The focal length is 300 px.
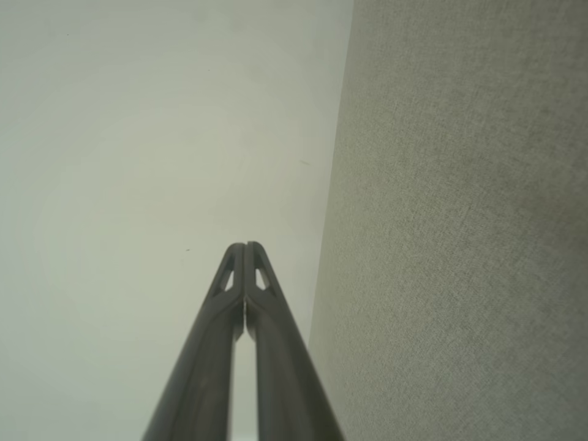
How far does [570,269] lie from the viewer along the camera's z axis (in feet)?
0.431

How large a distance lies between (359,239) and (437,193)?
12.7 cm

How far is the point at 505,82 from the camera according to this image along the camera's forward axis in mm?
159

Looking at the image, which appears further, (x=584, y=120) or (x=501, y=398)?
(x=501, y=398)

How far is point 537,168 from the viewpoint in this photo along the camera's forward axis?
14.5 centimetres

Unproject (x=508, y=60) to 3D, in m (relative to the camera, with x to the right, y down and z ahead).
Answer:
(0.102, -0.076, 0.157)

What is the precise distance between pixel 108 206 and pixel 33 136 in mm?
133

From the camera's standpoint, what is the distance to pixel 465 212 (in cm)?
18.6

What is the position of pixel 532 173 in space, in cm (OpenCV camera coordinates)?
(10.7, -2.1, 14.7)

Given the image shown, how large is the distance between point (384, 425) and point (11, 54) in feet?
2.011

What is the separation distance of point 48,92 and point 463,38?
46.2 centimetres

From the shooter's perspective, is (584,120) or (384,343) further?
(384,343)

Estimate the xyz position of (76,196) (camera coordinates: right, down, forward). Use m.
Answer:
(-0.325, -0.037, 0.414)

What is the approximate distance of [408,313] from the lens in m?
0.240

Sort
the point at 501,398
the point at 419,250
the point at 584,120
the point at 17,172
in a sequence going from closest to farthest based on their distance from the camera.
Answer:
the point at 584,120
the point at 501,398
the point at 419,250
the point at 17,172

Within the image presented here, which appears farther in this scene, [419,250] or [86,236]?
[86,236]

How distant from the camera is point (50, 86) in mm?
364

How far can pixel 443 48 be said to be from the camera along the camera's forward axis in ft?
0.662

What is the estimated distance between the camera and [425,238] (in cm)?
22.0

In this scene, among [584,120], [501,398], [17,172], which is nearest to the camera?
[584,120]

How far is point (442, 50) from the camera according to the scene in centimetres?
20.2

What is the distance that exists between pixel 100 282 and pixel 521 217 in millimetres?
557

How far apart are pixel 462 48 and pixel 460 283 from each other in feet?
0.446
